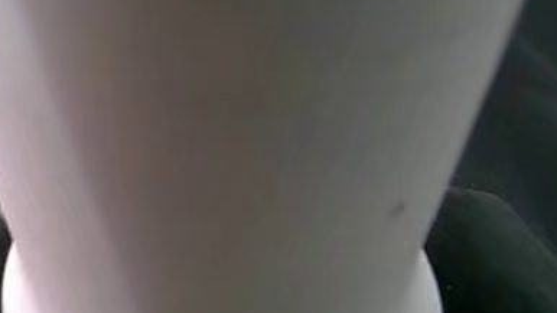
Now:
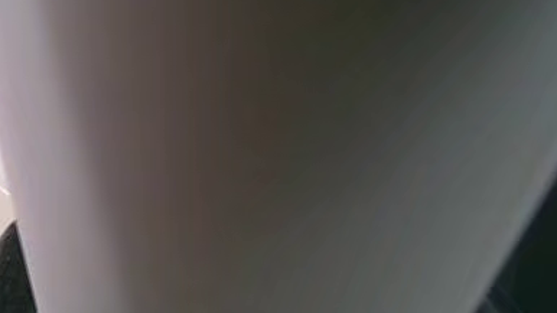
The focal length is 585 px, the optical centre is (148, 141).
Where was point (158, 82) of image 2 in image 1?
out of view
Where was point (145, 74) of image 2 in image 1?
out of view
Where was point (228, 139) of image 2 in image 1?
out of view
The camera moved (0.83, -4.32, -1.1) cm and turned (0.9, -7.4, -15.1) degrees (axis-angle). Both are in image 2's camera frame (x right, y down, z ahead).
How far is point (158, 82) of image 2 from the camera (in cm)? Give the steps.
Match in image 1: out of view, so can't triangulate
Depth ≈ 4.8 cm
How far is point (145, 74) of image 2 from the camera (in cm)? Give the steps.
Match in image 1: out of view, so can't triangulate
Depth ≈ 4.8 cm
